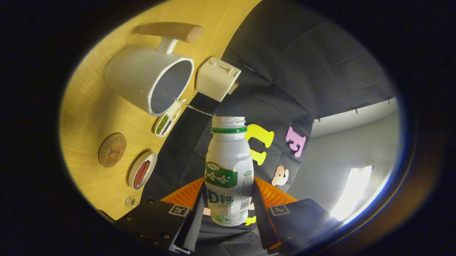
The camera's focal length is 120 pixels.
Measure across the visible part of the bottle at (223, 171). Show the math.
Real size ~ 5.0 cm
Edge pixels: (204, 171), (253, 171)
Size in the image = 253 - 204 = 49 px
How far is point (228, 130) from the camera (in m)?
0.107
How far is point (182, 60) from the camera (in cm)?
10.5
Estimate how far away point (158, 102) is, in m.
0.136
